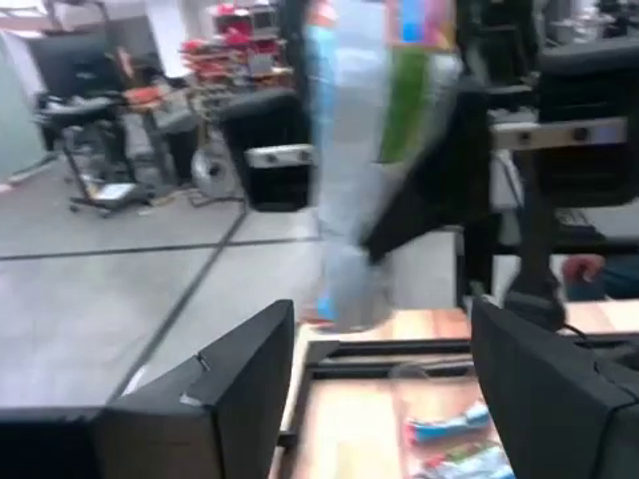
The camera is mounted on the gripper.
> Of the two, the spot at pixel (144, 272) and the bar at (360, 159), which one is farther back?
spot at pixel (144, 272)
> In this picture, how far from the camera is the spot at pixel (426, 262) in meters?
2.60
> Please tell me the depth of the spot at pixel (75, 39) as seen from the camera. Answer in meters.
3.56
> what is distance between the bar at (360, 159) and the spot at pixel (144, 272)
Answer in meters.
3.18
